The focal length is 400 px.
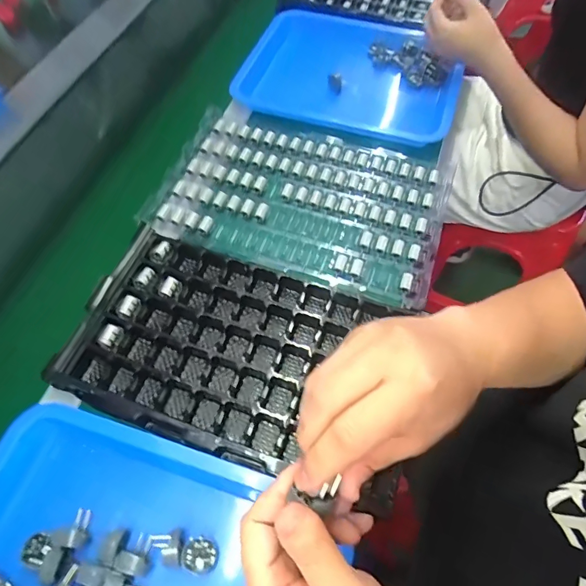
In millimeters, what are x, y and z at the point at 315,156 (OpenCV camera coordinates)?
(32, -192, 567)

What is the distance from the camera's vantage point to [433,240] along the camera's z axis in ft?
1.639

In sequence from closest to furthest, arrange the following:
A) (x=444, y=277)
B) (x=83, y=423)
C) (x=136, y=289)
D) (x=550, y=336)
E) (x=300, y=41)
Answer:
(x=550, y=336), (x=83, y=423), (x=136, y=289), (x=300, y=41), (x=444, y=277)

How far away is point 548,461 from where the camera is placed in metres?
0.319

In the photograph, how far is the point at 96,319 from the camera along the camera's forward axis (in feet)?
1.437

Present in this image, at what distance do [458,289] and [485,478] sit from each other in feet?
2.796

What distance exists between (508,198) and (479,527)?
614 millimetres

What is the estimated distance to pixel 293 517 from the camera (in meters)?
0.214

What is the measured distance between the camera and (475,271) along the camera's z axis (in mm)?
1135

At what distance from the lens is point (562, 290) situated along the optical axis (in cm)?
34.9

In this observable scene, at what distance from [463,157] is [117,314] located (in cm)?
68.1

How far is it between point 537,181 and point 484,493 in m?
0.588

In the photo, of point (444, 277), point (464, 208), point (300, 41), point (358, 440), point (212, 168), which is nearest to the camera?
point (358, 440)

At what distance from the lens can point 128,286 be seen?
1.498 ft

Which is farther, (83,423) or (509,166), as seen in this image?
(509,166)

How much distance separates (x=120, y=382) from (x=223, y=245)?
0.197 meters

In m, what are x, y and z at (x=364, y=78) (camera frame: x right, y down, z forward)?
(0.120, -0.362, 0.678)

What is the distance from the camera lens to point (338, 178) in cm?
54.8

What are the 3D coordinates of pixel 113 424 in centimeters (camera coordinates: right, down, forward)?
(-16.9, 12.3, 37.8)

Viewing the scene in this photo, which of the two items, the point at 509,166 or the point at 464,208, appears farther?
the point at 464,208

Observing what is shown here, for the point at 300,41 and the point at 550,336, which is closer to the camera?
the point at 550,336

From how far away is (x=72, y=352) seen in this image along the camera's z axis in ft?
1.377

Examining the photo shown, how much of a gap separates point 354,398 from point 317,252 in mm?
300
